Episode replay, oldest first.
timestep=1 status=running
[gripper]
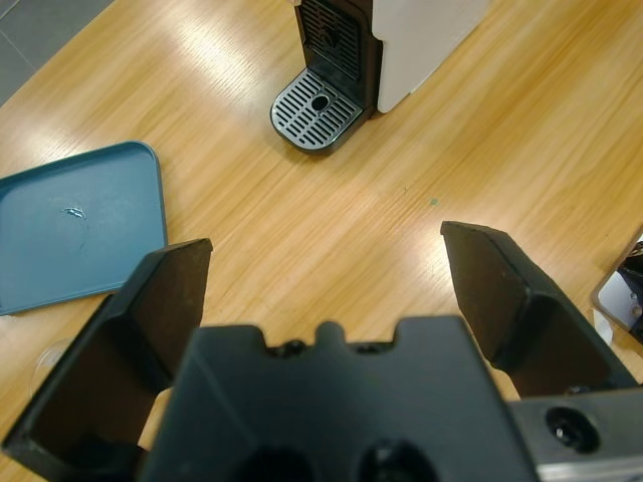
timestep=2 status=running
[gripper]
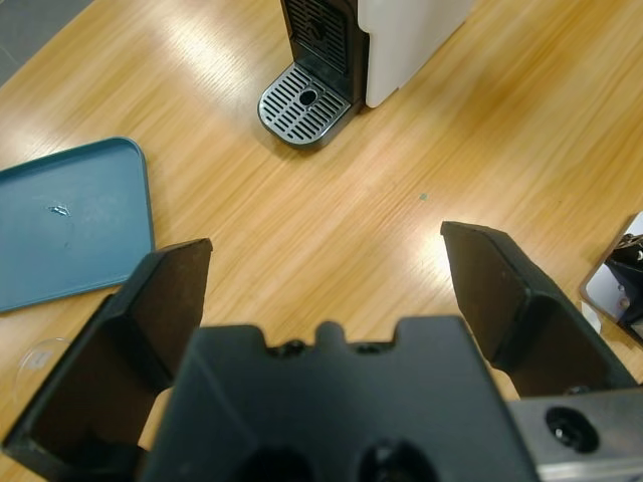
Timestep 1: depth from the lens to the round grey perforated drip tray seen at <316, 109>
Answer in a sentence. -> The image puts the round grey perforated drip tray seen at <316, 109> at a depth of 31.4 centimetres.
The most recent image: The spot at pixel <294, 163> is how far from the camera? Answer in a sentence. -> The spot at pixel <294, 163> sits 32.8 centimetres from the camera.
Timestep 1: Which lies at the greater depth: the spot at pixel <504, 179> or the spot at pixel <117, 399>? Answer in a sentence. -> Between the spot at pixel <504, 179> and the spot at pixel <117, 399>, the greater distance from the camera belongs to the spot at pixel <504, 179>.
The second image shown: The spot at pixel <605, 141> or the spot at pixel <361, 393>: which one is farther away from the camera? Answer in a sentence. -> Of the two, the spot at pixel <605, 141> and the spot at pixel <361, 393>, the farther is the spot at pixel <605, 141>.
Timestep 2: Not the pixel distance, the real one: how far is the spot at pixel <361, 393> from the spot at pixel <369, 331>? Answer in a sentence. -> The segment joining the spot at pixel <361, 393> and the spot at pixel <369, 331> has a length of 25.0 centimetres.
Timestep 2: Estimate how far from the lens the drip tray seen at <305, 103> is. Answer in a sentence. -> As far as I can tell, the drip tray seen at <305, 103> is 31.2 centimetres from the camera.
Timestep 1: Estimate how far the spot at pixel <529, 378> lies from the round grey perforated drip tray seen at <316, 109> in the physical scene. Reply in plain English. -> Straight-line distance, the round grey perforated drip tray seen at <316, 109> to the spot at pixel <529, 378>: 30.9 centimetres.
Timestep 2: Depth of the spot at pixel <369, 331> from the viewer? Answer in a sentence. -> The spot at pixel <369, 331> sits 28.9 centimetres from the camera.
